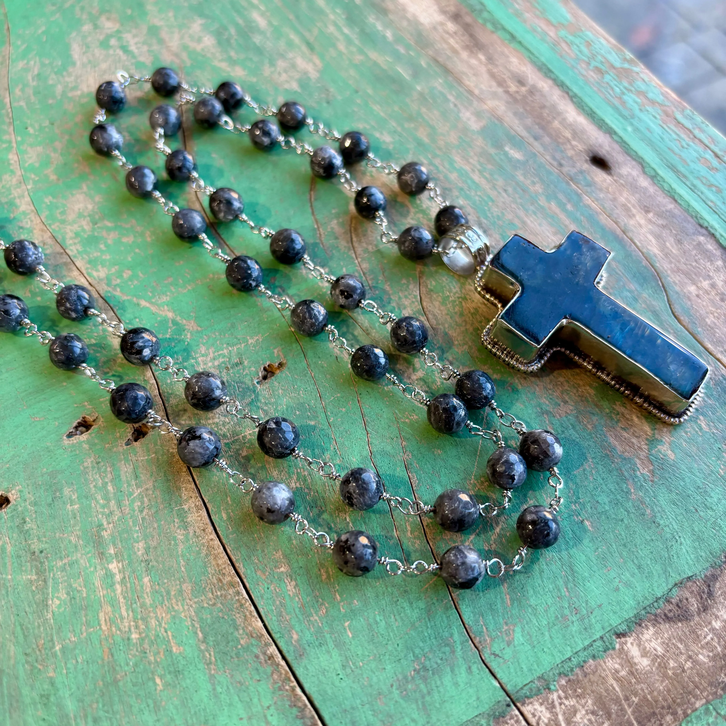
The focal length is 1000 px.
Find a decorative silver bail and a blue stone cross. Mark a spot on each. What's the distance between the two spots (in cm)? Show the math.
Decorative silver bail: pixel (464, 249), depth ≈ 20.0 cm
Blue stone cross: pixel (584, 319), depth ≈ 18.5 cm
Difference in the image plane ≈ 2.6 cm
Depth difference = 20.0 − 18.5 = 1.5 cm
Straight-line distance = √(difference in the image plane² + depth difference²) = √(2.6² + 1.5²) = 3.0 cm
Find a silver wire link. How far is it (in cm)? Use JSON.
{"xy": [407, 568], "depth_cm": 17.8}
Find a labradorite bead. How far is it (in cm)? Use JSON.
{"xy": [355, 553], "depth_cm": 17.4}
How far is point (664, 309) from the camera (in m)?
0.199
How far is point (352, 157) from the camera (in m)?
0.216
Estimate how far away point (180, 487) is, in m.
0.185
